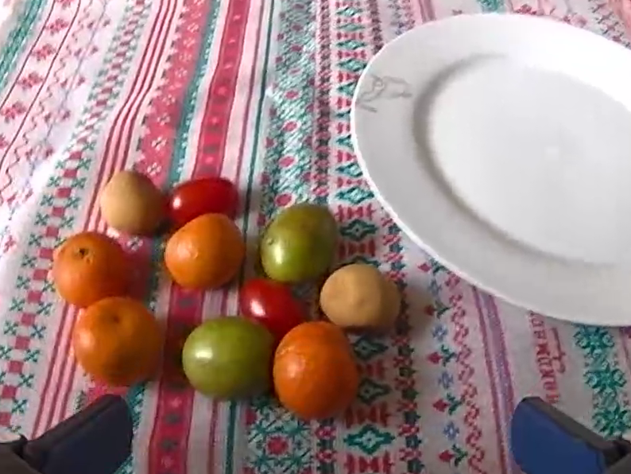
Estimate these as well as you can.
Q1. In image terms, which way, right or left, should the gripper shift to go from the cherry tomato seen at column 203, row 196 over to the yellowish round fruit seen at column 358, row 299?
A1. Right.

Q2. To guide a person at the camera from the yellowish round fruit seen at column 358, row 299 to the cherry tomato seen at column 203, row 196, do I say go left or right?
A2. Left.

